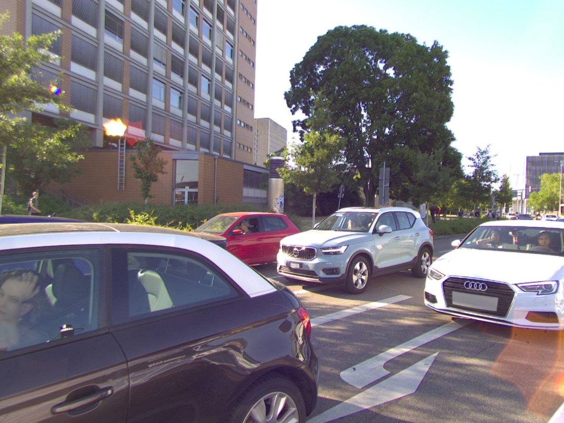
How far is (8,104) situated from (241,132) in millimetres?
54108

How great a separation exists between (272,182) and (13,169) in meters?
17.5

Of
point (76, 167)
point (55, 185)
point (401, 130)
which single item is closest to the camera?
point (76, 167)

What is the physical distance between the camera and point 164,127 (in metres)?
42.3

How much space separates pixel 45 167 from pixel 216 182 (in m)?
11.1

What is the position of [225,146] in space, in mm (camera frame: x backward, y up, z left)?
(-56970, 9391, 8481)

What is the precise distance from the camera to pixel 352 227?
25.6ft

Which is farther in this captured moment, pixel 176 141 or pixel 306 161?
pixel 176 141

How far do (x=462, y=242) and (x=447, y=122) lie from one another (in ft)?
119

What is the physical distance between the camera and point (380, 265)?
7571mm

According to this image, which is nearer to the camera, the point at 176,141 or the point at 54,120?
the point at 54,120

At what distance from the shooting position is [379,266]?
7574 millimetres

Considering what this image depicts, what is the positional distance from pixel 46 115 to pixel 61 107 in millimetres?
24191

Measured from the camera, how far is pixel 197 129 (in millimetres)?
49062

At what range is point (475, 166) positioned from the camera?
3294 cm

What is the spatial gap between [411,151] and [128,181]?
22.2 m

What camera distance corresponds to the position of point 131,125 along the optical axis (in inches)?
1472

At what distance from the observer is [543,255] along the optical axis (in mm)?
5028

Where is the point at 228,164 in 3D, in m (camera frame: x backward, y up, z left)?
(-30.38, 3.62, 4.34)

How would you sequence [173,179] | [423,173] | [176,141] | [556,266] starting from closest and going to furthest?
[556,266] → [423,173] → [173,179] → [176,141]

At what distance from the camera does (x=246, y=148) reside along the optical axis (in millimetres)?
63841

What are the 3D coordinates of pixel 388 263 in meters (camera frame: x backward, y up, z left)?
(-7.78, -1.02, -2.17)

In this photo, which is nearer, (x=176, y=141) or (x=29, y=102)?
(x=29, y=102)
